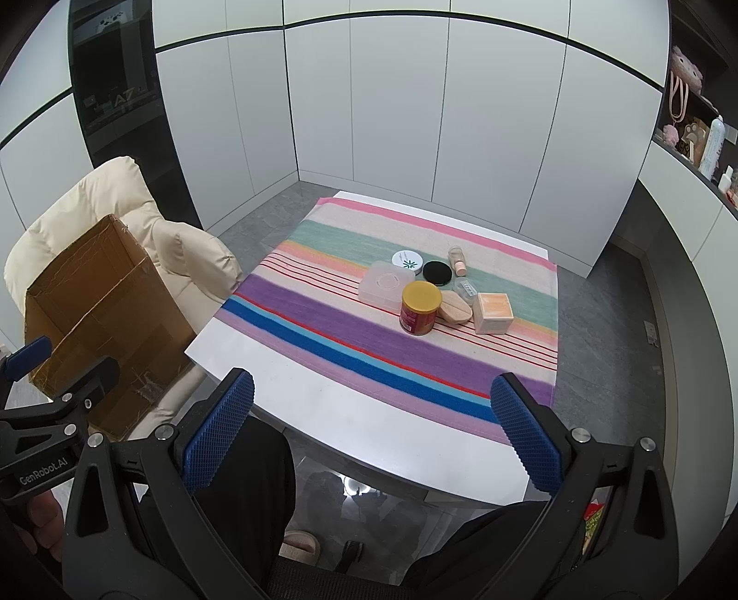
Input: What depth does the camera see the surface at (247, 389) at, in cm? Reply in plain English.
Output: It's 10.0 cm away.
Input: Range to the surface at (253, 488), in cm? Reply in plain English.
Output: Roughly 25.9 cm from the viewpoint.
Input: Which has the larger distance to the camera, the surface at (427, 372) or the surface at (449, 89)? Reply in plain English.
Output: The surface at (449, 89) is deeper.
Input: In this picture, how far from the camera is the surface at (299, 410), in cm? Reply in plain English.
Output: Its depth is about 34.4 cm.
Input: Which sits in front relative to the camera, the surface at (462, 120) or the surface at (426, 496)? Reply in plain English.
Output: The surface at (426, 496).
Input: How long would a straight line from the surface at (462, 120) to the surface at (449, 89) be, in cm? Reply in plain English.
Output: About 15.2 cm, straight-line.
